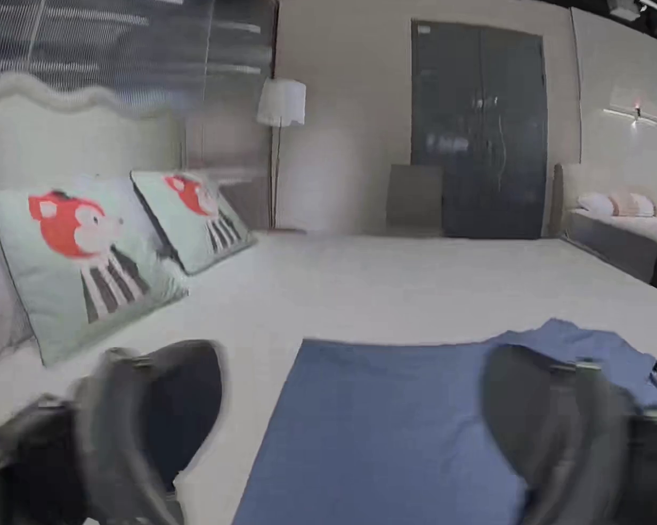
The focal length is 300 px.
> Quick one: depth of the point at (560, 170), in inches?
89.9
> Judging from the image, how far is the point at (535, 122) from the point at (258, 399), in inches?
128.5
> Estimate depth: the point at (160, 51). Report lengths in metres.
1.151
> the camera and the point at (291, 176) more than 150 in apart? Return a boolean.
False
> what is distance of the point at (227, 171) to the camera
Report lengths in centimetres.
208.5
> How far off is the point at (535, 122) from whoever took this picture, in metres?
2.311
